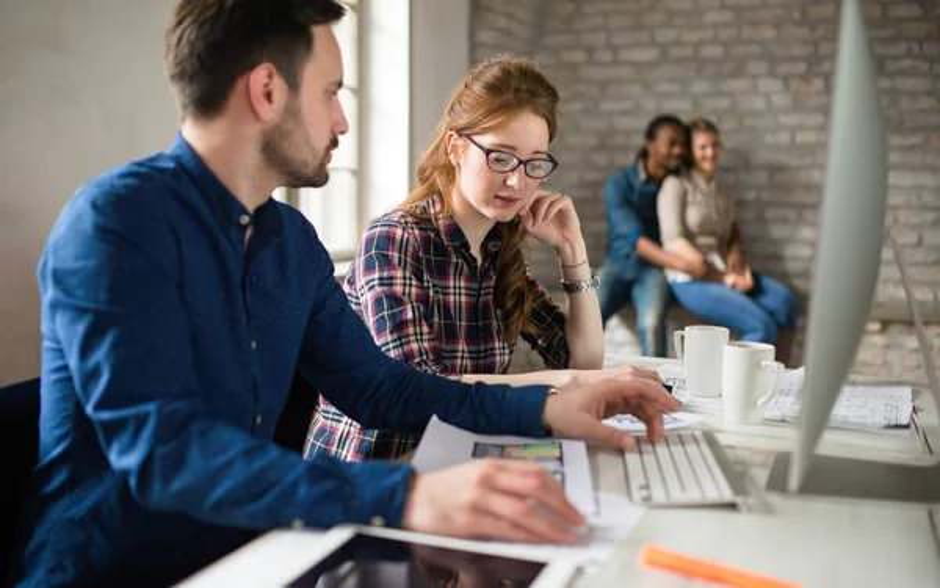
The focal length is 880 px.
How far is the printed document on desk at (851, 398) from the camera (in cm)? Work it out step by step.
Opposite edges: (776, 394), (913, 408)
Real size ≈ 20.9 cm
Size in the image = √((913 - 776)² + (408 - 394)²) = 138 px
Depth = focal length · real size / size in the image = 880 · 20.9 / 138 = 133.3 cm
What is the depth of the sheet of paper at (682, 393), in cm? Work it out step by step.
Opposite edges: (658, 367), (717, 414)
Real size ≈ 12.3 cm
Size in the image = √((717 - 658)² + (414 - 367)²) = 75 px
Depth = focal length · real size / size in the image = 880 · 12.3 / 75 = 144.3 cm
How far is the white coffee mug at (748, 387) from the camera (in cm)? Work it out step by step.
Opposite edges: (752, 342), (752, 424)
Real size ≈ 11.5 cm
Size in the image = 424 - 342 = 82 px
Depth = focal length · real size / size in the image = 880 · 11.5 / 82 = 123.4 cm
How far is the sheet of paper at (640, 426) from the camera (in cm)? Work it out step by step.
Opposite edges: (604, 423), (703, 418)
Real size ≈ 13.6 cm
Size in the image = √((703 - 604)² + (423 - 418)²) = 99 px
Depth = focal length · real size / size in the image = 880 · 13.6 / 99 = 120.9 cm
